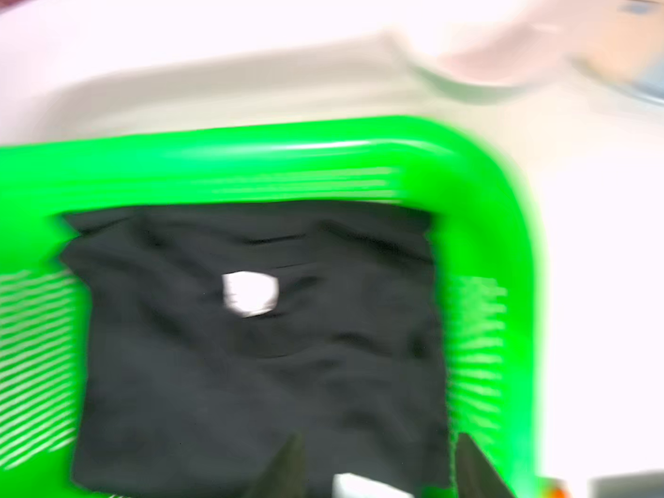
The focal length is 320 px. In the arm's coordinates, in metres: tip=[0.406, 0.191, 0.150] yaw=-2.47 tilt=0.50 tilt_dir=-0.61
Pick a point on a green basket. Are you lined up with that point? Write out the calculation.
Green basket: at (6, 303)
Where the gripper would land: (404, 358)
Error right in the picture ≈ -0.274 m
Error up in the picture ≈ 0.030 m
Picture right, in the arm's axes = (cos(yaw), sin(yaw)) = (cos(-2.47), sin(-2.47)) = (-0.783, -0.622)
Picture up, in the arm's axes = (-sin(yaw), cos(yaw)) = (0.622, -0.783)
Move = error right * picture right + error up * picture up = -0.274 * (-0.783, -0.622) + 0.030 * (0.622, -0.783) = (0.233, 0.147) m
New position = tip + move = (0.406, 0.191) + (0.233, 0.147) = (0.639, 0.338) m
Length of the move = sqrt(0.233^2 + 0.147^2) = 0.275 m
Lined up (within 0.02 m)? 0.275 >= 0.02, so no
